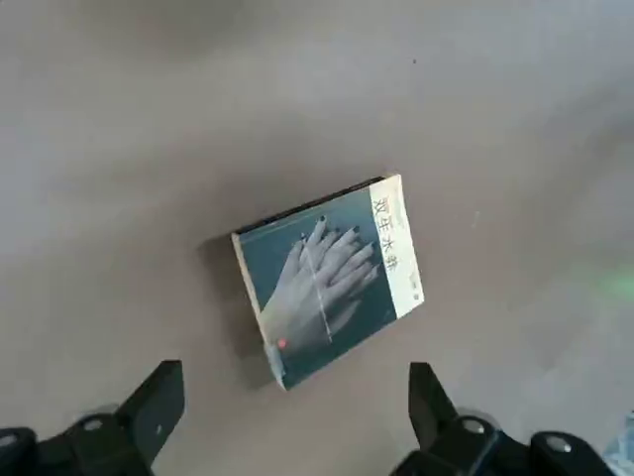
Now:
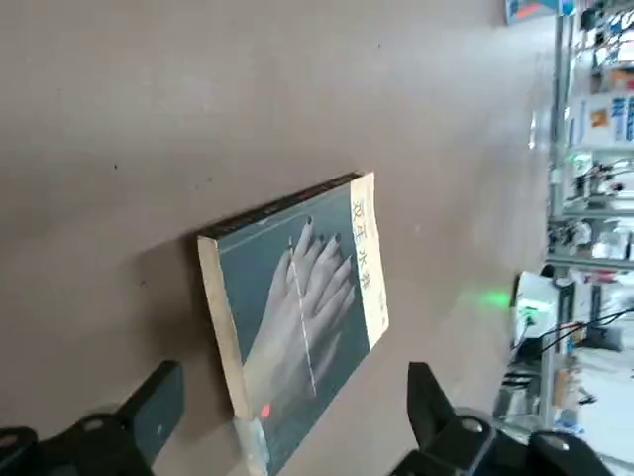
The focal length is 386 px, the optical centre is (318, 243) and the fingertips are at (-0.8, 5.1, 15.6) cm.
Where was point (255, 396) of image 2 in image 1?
[272, 332]
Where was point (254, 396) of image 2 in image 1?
[271, 332]
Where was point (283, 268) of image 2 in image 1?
[297, 252]
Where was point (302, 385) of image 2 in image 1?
[318, 332]
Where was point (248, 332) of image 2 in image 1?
[264, 293]
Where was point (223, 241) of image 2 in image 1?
[243, 235]
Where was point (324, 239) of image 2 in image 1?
[340, 231]
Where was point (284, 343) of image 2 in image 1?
[298, 303]
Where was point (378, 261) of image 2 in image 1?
[410, 246]
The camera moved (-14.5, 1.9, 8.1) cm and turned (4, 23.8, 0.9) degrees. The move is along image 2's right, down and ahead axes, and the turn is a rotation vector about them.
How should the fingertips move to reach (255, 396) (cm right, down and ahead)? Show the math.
Same point in image 1: (272, 332)
Lens distortion: small
Without the rotation = (272, 332) rotated by (-4, -23.8, -0.9) degrees = (89, 380)
Disparity in x = 89 - 255 = -166 px
Pixels from centre = 89 - 318 = -229 px
Depth = (focal length * move right - pixels from centre * move ahead) / disparity = (386 * (-14.5) - (-229) * 8.1) / (-166) = (-5597 - (-1854.9)) / (-166) = -3742.1 / (-166) = 22.5 cm
Right of the camera = (x - centre x) * depth / focal length = (255 - 318) * 22.5 / 386 = -3.7 cm
Down from the camera = (y - centre y) * depth / focal length = (396 - 243) * 22.5 / 386 = 8.9 cm
Offset = (right, down, depth) - fingertips = (-3.7, 8.9, 22.5) - (-0.8, 5.1, 15.6) = (-2.9, 3.8, 6.9) cm
Is that point where the fingertips would close? no
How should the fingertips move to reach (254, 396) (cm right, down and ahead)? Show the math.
Same point in image 1: (271, 332)
Lens distortion: small
Without the rotation = (271, 332) rotated by (-4, -23.8, -0.9) degrees = (87, 380)
Disparity in x = 87 - 254 = -167 px
Pixels from centre = 87 - 318 = -231 px
Depth = (focal length * move right - pixels from centre * move ahead) / disparity = (386 * (-14.5) - (-231) * 8.1) / (-167) = (-5597 - (-1871.1)) / (-167) = -3725.9 / (-167) = 22.3 cm
Right of the camera = (x - centre x) * depth / focal length = (254 - 318) * 22.3 / 386 = -3.7 cm
Down from the camera = (y - centre y) * depth / focal length = (396 - 243) * 22.3 / 386 = 8.8 cm
Offset = (right, down, depth) - fingertips = (-3.7, 8.8, 22.3) - (-0.8, 5.1, 15.6) = (-2.9, 3.7, 6.7) cm
Is that point where the fingertips would close? no
